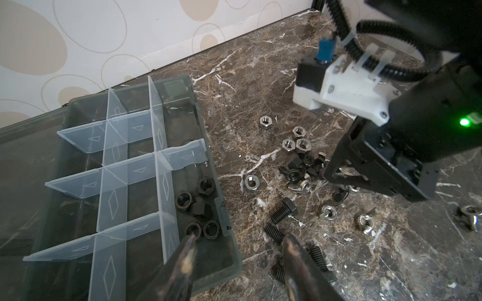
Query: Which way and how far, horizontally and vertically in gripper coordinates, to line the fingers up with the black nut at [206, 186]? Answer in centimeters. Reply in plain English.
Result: The in-plane displacement from the gripper axis to the black nut at [206, 186] amounts to 4.6 centimeters to the left and 6.5 centimeters down.
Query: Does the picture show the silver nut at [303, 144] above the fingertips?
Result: Yes.
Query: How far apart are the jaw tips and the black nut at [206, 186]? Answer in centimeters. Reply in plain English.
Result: Distance is 15.3 centimeters.
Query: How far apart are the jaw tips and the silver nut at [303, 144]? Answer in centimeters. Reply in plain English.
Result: Distance is 22.7 centimeters.
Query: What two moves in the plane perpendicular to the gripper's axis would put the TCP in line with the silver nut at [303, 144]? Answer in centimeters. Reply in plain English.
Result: In the gripper's frame, pointing the fingers straight at the silver nut at [303, 144] calls for a shift of 11.0 centimeters to the right and 3.5 centimeters down.
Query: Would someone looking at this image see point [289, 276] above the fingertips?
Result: No.
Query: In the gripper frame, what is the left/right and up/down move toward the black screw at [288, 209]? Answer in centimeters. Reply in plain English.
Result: Shift 6.5 centimeters to the right and 7.7 centimeters down.
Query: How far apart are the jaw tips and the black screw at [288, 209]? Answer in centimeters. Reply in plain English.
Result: Distance is 14.2 centimeters.
